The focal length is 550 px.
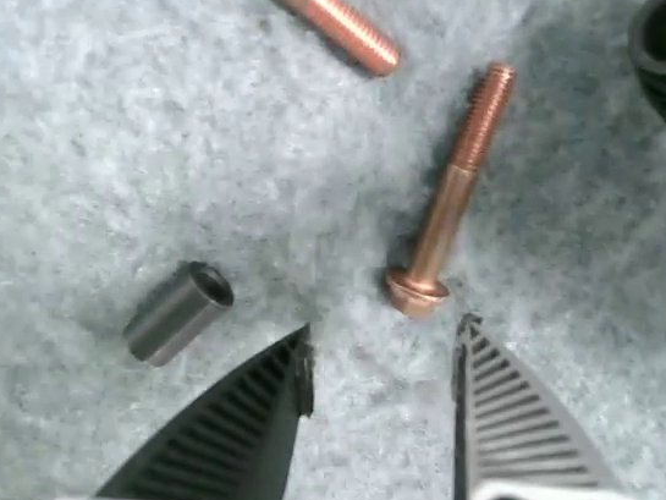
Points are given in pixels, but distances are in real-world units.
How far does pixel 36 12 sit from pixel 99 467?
0.166 meters

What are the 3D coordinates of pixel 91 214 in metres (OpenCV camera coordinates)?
(-0.073, -0.011, 0.168)

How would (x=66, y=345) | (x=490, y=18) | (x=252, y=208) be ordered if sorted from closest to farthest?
(x=490, y=18), (x=252, y=208), (x=66, y=345)

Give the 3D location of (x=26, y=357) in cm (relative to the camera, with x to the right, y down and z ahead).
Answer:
(-10.7, 3.8, 19.4)

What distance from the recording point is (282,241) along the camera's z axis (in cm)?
17.1

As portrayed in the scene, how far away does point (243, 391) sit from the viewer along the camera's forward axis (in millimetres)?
111

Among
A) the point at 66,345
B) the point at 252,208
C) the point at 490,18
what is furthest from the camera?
the point at 66,345

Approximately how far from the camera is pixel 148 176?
0.161 m

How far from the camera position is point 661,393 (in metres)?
0.197

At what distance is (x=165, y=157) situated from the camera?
0.159 metres

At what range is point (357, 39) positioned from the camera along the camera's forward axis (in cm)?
13.8

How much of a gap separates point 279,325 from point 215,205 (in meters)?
0.047

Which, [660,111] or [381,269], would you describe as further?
[381,269]

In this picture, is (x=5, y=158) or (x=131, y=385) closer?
(x=5, y=158)

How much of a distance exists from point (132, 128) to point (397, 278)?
0.288 ft

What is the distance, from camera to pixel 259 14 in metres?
0.141

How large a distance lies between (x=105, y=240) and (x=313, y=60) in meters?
0.084

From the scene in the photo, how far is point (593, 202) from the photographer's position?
0.164 metres

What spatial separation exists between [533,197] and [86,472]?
0.198 meters

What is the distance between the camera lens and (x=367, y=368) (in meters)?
0.195

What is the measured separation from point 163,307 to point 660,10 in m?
0.150

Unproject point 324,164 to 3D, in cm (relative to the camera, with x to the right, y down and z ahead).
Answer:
(-0.2, -2.5, 15.9)

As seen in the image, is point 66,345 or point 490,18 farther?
point 66,345
